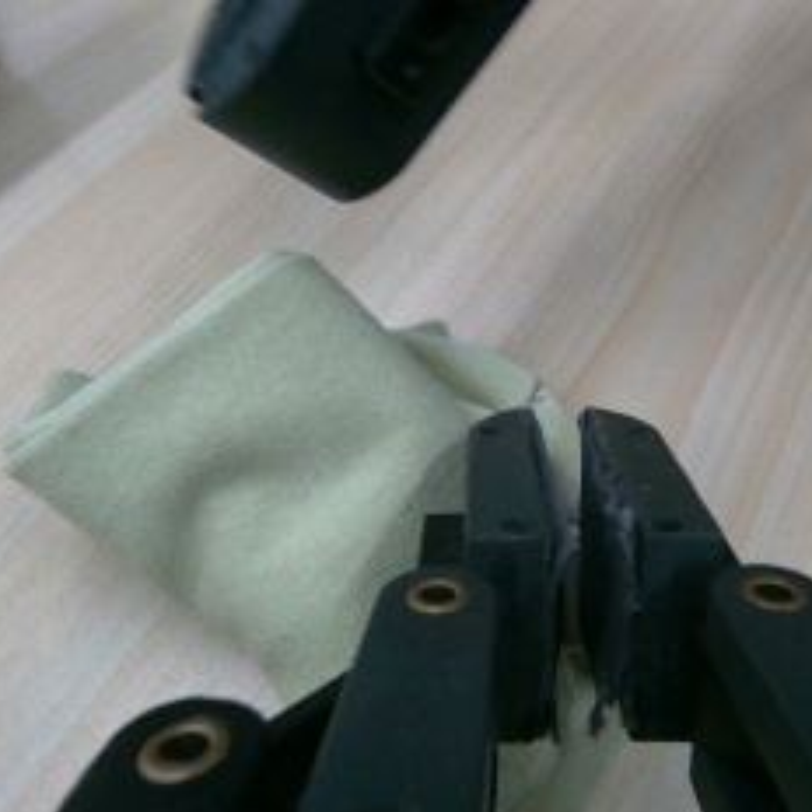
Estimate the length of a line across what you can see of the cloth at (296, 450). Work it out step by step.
Actual size ≈ 5.6 cm
Edges: (140, 565), (450, 338)
Apparent size = √((450 - 140)² + (565 - 338)²) = 384 px
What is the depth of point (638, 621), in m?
0.074
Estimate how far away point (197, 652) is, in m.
0.120
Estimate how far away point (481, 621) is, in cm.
6.5
